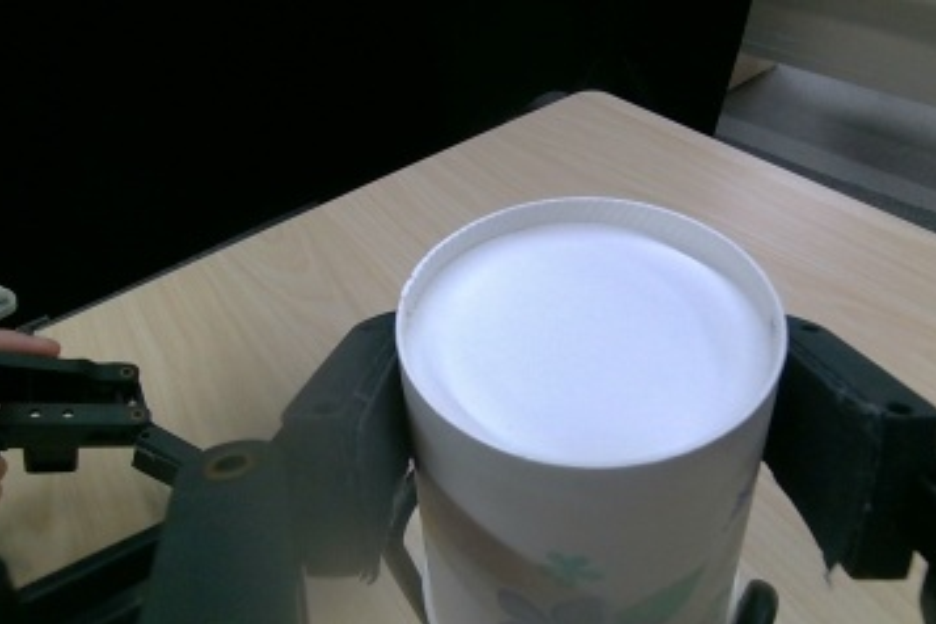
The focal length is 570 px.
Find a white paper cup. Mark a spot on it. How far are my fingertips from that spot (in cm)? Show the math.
Where the fingertips would meet: at (576, 347), depth ≈ 11.2 cm
White paper cup: at (591, 323), depth ≈ 8.2 cm
Forward = object depth − fingertip depth = 8.2 − 11.2 = -3.0 cm
Right of the fingertips ≈ 0.0 cm
Down from the fingertips ≈ -0.5 cm
Distance = √(forward² + right² + down²) = √((-3.0)² + 0.0² + (-0.5)²) = 3.0 cm
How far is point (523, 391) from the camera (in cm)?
7.5
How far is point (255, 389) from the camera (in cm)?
33.4
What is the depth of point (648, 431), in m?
0.07
